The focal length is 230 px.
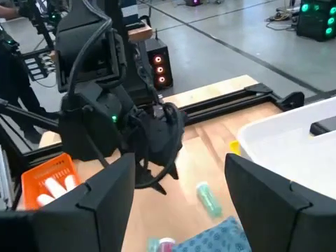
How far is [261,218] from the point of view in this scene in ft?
0.25

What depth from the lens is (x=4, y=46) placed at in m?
1.61

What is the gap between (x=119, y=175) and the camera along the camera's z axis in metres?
0.08

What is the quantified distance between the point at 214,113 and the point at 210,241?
0.39 meters

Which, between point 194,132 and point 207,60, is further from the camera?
point 207,60

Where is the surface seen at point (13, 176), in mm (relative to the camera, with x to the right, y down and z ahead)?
(-398, 129, 570)

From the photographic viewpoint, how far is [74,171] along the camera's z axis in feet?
1.69

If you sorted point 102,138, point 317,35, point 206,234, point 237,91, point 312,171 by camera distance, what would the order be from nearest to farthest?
1. point 102,138
2. point 312,171
3. point 206,234
4. point 237,91
5. point 317,35

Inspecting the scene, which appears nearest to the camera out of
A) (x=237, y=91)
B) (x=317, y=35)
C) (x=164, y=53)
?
(x=237, y=91)

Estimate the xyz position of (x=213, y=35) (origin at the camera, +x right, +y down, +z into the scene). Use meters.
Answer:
(0.771, -1.552, 3.887)

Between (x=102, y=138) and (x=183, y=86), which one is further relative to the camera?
(x=183, y=86)

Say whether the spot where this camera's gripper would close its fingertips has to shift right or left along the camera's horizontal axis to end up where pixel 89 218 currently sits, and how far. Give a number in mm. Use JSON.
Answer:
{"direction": "left", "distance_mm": 27}

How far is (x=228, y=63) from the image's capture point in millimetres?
2884

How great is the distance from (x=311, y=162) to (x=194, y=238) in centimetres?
20.0

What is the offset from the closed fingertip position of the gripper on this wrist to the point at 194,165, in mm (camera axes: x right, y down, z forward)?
(53, 72, 417)

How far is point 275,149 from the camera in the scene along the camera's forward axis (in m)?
0.28

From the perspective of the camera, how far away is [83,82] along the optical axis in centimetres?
24.3

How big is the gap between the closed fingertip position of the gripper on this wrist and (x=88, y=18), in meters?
0.22

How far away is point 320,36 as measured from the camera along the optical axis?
290.6 centimetres

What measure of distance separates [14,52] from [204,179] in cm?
181.2

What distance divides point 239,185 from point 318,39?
361.0 centimetres

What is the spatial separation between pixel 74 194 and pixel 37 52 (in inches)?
76.31

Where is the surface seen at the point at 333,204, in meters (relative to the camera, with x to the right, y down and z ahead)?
(0.044, 0.021, 0.061)

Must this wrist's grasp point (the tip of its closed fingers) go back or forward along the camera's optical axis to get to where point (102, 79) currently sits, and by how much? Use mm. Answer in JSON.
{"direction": "forward", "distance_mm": 140}

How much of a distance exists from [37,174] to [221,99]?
53.3 cm

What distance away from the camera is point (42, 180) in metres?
0.53

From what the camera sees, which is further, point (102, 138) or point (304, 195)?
point (102, 138)
